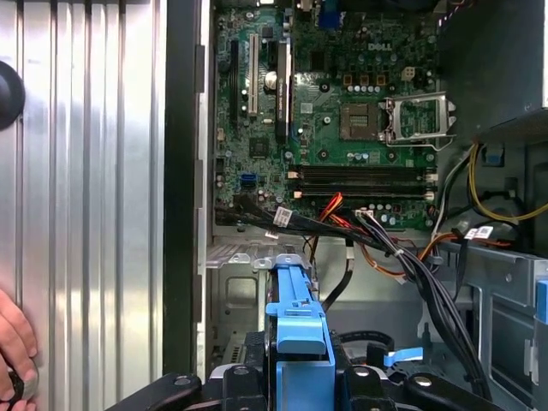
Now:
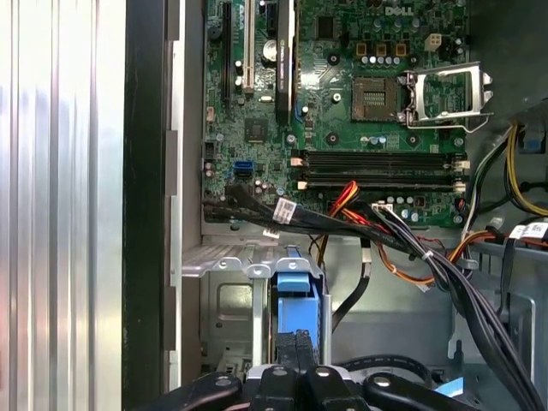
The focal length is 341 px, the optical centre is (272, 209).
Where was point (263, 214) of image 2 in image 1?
[265, 219]
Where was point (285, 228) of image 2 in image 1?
[283, 230]
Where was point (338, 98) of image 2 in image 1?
[328, 120]
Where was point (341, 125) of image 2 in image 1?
[330, 143]
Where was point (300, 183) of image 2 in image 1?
[295, 193]
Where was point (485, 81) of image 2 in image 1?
[450, 108]
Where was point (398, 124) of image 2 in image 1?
[379, 142]
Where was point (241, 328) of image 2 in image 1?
[245, 315]
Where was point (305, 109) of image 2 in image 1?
[300, 130]
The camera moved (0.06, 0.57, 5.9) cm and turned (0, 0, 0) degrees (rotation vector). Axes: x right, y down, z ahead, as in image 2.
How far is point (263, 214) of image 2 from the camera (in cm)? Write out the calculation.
In image 1: (265, 219)
Lens distortion: small
Without the rotation = (265, 219) rotated by (0, 0, 0) degrees = (265, 219)
Shift in y = 219 - 214 = 5 px, too small to triangulate
Depth by eye ≈ 25.6 cm
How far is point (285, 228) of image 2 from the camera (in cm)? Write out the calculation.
In image 1: (283, 230)
Lens distortion: small
Without the rotation = (283, 230) rotated by (0, 0, 0) degrees = (283, 230)
Shift in x = 283 - 285 = -2 px, too small to triangulate
Depth by eye ≈ 25.4 cm
